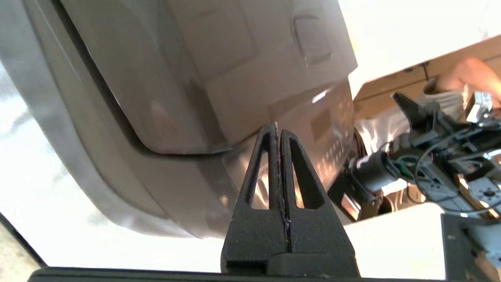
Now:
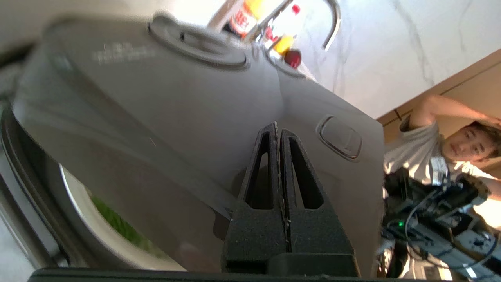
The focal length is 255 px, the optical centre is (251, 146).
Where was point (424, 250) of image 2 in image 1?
[426, 191]
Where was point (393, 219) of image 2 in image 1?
[406, 155]
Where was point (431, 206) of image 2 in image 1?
[452, 147]
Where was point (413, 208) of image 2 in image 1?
[431, 146]
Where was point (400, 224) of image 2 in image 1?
[413, 161]
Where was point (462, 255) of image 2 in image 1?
[463, 203]
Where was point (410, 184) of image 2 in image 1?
[439, 118]
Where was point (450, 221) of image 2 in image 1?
[466, 166]
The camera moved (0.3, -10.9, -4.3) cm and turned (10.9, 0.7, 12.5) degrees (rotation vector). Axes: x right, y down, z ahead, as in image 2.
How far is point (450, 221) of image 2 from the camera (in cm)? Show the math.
Same point in image 1: (466, 166)
Lens distortion: small
Corrected for the turn = (466, 166) rotated by (-10.9, -0.7, -12.5) degrees = (469, 167)
Parallax in y = 167 − 221 = -54 px
Pixels from centre = 167 − 146 = 21 px
Depth = (focal length × move down − pixels from centre × move ahead) ÷ parallax = (255 × (-10.9) − 21 × (-4.3)) ÷ (-54) = (-2779.5 − (-90.3)) ÷ (-54) = -2689.2 ÷ (-54) = 49.8 cm
